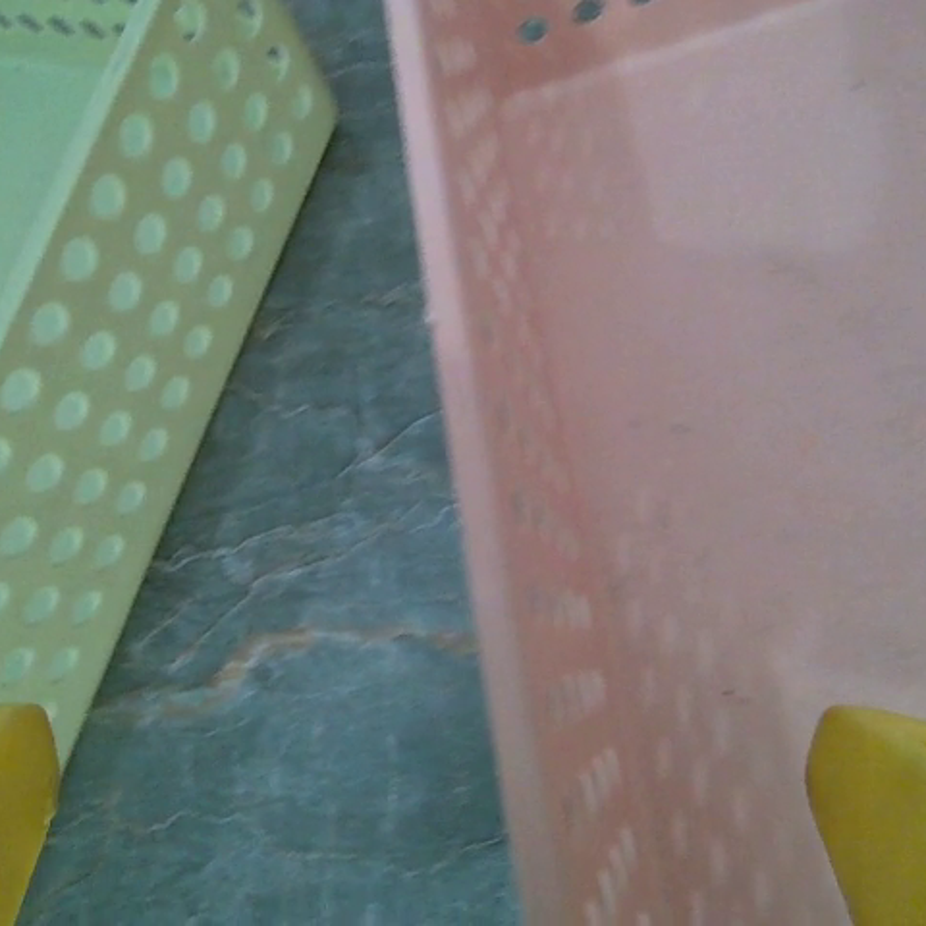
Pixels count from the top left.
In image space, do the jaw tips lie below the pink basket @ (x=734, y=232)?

Yes

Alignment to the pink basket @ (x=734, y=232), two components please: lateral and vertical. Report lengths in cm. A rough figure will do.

7 centimeters to the right, then 4 centimeters up

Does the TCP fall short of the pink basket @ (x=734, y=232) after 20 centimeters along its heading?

No

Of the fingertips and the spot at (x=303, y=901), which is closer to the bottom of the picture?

The spot at (x=303, y=901)

